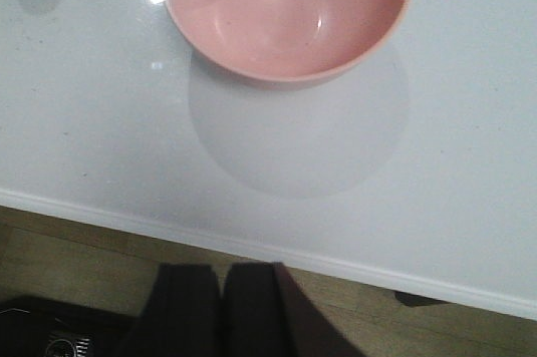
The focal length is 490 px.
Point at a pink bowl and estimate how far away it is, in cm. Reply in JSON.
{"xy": [277, 9], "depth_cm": 31.2}
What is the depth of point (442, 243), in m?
0.282
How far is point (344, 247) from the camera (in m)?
0.283
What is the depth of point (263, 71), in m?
0.298
